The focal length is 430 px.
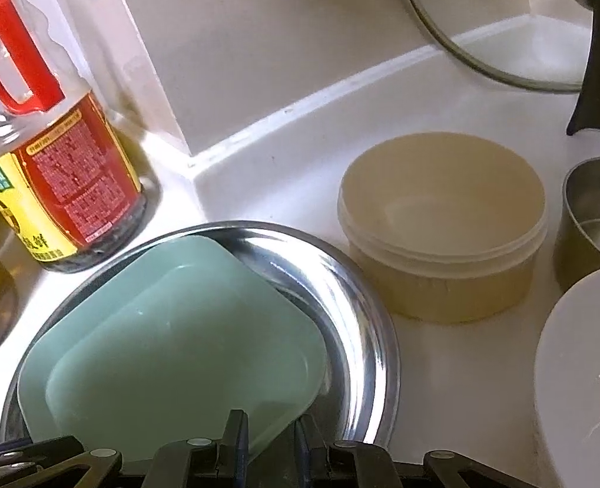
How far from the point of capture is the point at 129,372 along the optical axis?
17.7cm

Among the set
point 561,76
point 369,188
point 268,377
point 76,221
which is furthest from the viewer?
point 561,76

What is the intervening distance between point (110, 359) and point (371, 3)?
0.315 meters

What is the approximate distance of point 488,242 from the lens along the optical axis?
25.5cm

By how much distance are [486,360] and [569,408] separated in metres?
0.078

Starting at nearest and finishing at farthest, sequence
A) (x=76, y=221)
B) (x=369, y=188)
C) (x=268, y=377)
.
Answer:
(x=268, y=377)
(x=369, y=188)
(x=76, y=221)

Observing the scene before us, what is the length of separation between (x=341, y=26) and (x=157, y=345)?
0.868ft

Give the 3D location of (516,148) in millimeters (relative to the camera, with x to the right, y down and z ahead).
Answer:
(174, -82, 326)

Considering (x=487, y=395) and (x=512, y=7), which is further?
(x=512, y=7)

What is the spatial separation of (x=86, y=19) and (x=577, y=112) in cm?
40.4

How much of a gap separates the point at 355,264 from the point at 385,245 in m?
0.020

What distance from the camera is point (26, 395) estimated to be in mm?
171

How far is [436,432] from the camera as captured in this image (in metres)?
0.178

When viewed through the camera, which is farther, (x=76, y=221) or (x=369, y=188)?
(x=76, y=221)

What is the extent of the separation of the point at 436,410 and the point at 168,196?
0.875ft

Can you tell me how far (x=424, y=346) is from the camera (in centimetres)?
21.2

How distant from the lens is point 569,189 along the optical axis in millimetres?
217

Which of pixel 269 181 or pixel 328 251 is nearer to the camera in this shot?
pixel 328 251

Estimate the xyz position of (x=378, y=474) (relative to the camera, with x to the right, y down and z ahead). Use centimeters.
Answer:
(1.6, 4.4, 7.7)

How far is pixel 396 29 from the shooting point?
13.57 inches

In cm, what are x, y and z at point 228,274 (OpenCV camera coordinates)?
(-3.2, 1.3, 19.6)

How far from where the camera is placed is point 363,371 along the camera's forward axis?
0.177 metres

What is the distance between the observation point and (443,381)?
19.6cm
